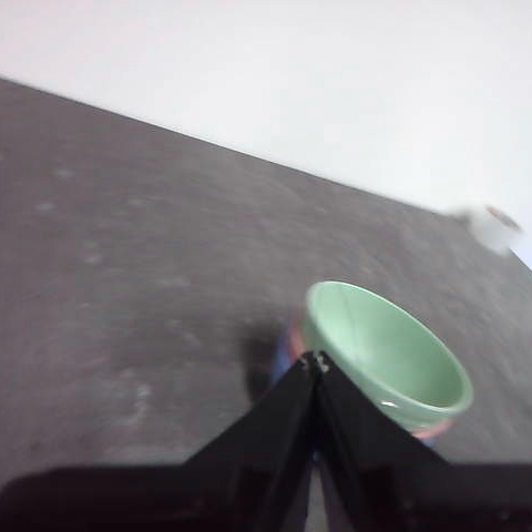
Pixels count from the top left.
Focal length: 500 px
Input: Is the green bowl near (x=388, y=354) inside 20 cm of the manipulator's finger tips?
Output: No
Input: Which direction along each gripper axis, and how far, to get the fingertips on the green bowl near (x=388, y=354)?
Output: 6.9 cm to the right, 17.2 cm down and 31.0 cm forward
